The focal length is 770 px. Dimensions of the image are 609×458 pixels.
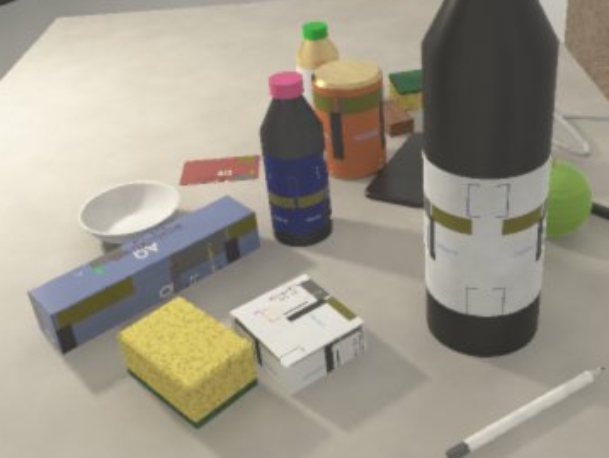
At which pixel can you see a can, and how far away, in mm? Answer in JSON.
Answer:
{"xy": [351, 116], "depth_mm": 767}

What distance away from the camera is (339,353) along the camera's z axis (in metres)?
0.578

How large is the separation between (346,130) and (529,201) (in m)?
0.303

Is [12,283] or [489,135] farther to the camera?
[12,283]

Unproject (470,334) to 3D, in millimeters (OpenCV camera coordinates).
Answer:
(123, 78, 568)

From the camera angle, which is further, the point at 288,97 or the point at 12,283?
the point at 12,283

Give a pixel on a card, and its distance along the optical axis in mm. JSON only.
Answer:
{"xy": [220, 171], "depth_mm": 855}

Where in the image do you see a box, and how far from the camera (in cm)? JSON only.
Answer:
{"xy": [143, 273], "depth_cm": 64.8}

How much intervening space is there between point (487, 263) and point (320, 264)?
0.200 m

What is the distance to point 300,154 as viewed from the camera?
26.20 inches

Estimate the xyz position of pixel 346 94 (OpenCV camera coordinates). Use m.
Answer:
(0.041, -0.133, 0.754)

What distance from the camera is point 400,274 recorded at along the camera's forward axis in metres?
0.669

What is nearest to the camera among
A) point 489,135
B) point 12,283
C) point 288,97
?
point 489,135

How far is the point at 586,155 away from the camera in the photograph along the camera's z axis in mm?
802

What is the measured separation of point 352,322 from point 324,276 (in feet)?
0.340

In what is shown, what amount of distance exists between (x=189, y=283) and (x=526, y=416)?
0.311 metres

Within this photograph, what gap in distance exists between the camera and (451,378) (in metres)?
0.562

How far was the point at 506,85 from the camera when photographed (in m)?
0.454

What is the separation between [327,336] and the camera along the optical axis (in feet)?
1.874

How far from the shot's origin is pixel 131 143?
0.934m
